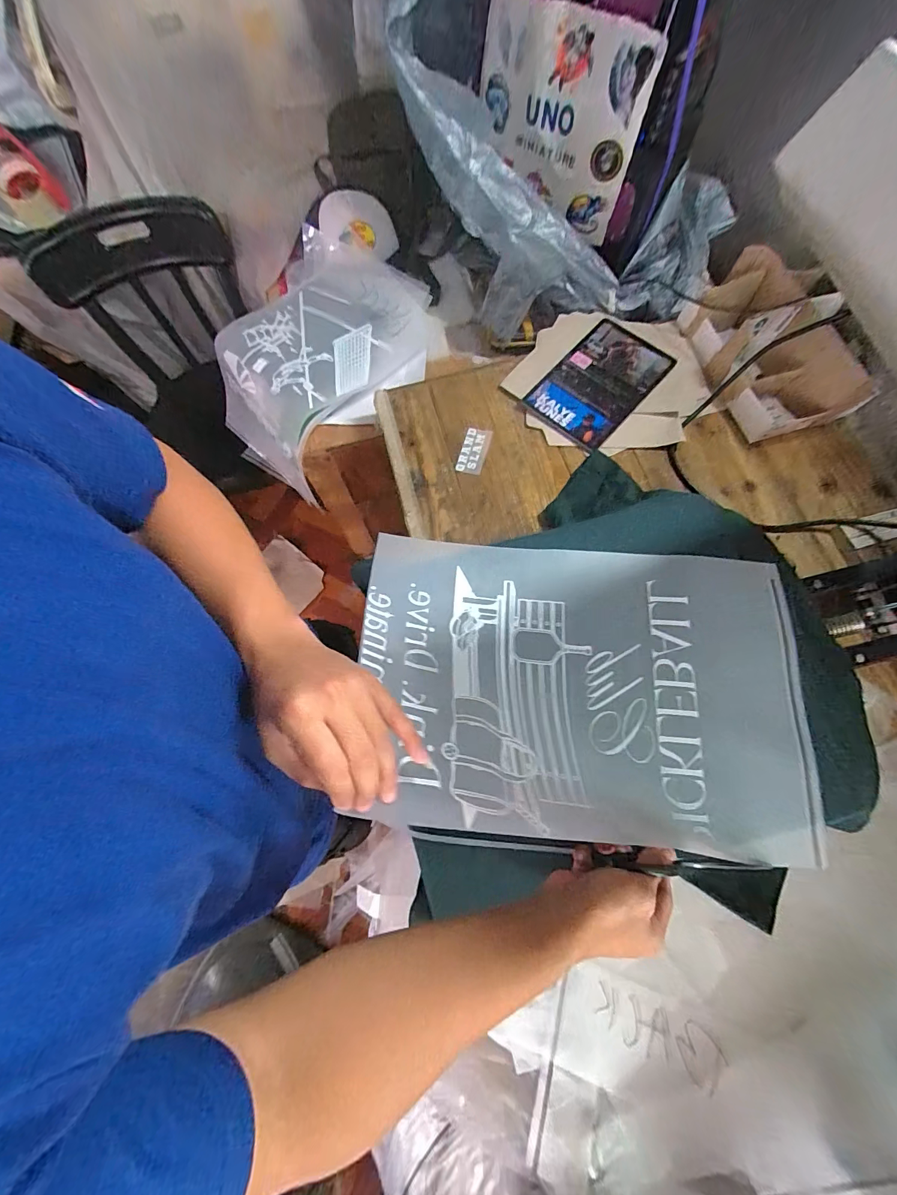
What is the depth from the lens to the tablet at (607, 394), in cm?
72.0
